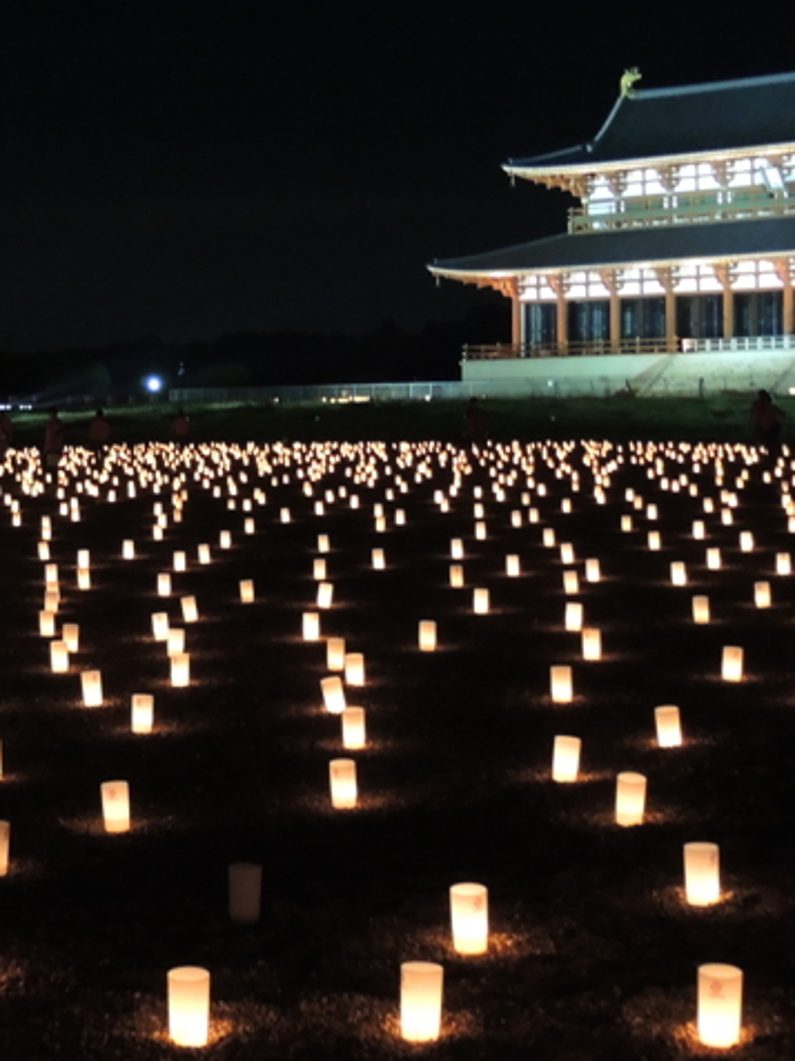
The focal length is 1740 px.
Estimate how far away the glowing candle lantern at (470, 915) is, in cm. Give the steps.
Edge pixels: (467, 883), (470, 955)
Real span: about 22.2 cm
Apparent span = sqrt((470 - 467)^2 + (955 - 883)^2) = 72 px
Depth = focal length * real span / apparent span = 1740 * 22.2 / 72 = 536.5 cm
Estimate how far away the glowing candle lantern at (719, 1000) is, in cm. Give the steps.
Edge pixels: (720, 963), (718, 1047)
Real span: about 22.3 cm
Apparent span = sqrt((720 - 718)^2 + (1047 - 963)^2) = 84 px
Depth = focal length * real span / apparent span = 1740 * 22.3 / 84 = 461.9 cm
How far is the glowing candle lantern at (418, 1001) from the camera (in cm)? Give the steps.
Edge pixels: (421, 960), (420, 1043)
Real span: about 22.4 cm
Apparent span = sqrt((421 - 420)^2 + (1043 - 960)^2) = 83 px
Depth = focal length * real span / apparent span = 1740 * 22.4 / 83 = 469.6 cm
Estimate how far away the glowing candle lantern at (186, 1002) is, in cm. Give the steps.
Edge pixels: (188, 966), (188, 1047)
Real span: about 21.9 cm
Apparent span = 1047 - 966 = 81 px
Depth = focal length * real span / apparent span = 1740 * 21.9 / 81 = 470.4 cm
